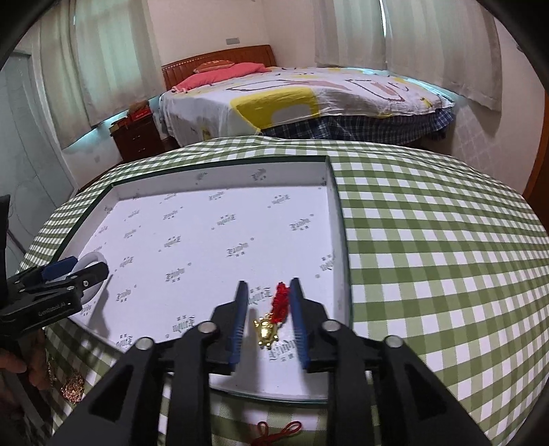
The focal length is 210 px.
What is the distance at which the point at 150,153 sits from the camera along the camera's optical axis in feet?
5.73

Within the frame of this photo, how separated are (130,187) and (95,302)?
0.18m

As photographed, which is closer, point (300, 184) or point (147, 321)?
point (147, 321)

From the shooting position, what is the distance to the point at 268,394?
96mm

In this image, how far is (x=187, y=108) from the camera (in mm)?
689

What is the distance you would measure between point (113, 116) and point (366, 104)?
2.30 meters

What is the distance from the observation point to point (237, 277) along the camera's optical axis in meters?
0.16

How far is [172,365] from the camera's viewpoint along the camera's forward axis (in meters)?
0.06

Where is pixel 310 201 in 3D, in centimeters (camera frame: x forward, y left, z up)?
(20.6, -4.3, 3.4)

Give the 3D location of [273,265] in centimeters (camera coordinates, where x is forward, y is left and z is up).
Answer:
(16.0, -0.5, -2.3)

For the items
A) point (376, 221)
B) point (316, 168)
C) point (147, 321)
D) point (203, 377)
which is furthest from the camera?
point (316, 168)

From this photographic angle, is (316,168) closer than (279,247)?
No

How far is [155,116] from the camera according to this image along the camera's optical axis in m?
1.72

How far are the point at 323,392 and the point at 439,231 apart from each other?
0.582 ft

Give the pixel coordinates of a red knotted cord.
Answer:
[280,303]

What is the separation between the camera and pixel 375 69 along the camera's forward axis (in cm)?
106.1

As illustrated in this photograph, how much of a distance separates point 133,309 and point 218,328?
0.12m

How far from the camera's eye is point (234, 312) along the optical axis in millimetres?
90
